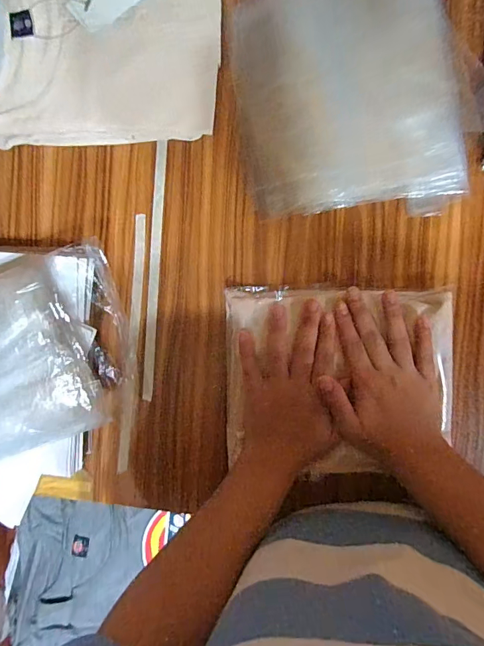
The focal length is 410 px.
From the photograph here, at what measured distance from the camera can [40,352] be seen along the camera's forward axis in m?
0.401

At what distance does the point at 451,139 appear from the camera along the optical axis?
0.427 m

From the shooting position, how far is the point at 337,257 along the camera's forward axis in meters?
0.468

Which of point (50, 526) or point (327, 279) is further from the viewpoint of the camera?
point (50, 526)

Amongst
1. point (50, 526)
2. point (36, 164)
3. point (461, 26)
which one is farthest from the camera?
point (50, 526)

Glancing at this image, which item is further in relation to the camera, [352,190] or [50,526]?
[50,526]

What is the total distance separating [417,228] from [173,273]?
28.5cm

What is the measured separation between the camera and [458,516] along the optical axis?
396mm

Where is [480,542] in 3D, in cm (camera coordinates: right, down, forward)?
(21.2, 19.5, 38.6)

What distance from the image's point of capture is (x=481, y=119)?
42.1 centimetres

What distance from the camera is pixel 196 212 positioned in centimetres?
47.4

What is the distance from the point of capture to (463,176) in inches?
17.13

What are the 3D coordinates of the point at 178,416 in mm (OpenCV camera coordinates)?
(-78, 114, 507)

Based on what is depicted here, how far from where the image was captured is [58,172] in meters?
0.482

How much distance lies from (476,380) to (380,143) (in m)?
0.286

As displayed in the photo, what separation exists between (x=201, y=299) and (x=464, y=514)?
13.34 inches

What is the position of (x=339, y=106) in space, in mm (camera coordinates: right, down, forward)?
(105, -233, 429)

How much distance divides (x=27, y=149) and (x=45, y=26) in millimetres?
137

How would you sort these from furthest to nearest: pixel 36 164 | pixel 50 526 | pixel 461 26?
pixel 50 526, pixel 36 164, pixel 461 26

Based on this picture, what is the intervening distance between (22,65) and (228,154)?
9.53 inches

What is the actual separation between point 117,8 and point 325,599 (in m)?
0.572

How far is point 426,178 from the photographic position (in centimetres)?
43.8
